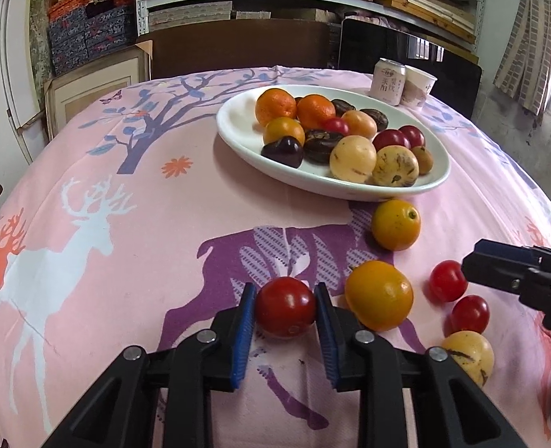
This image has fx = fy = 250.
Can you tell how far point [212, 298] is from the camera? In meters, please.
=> approximately 0.14 meters
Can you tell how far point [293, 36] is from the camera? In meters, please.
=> approximately 0.87 meters
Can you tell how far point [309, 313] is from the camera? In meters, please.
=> approximately 0.10 meters
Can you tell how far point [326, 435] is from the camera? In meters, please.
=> approximately 0.08 meters
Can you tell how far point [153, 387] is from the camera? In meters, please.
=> approximately 0.06 meters
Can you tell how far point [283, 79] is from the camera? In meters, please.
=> approximately 0.44 meters
